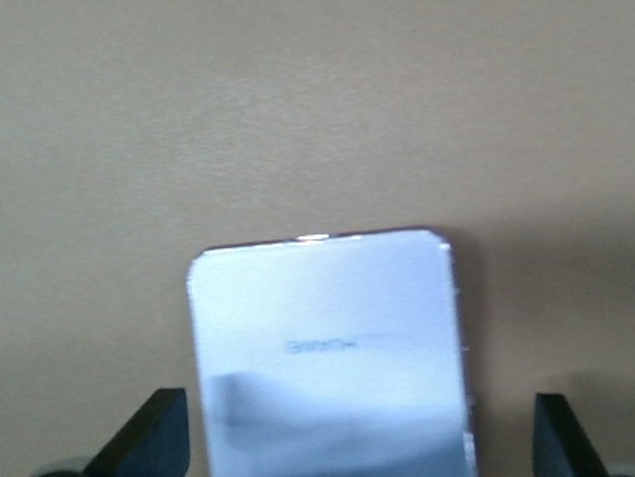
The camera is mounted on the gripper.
The phone lies roughly 2.0 centimetres from the fingertips.
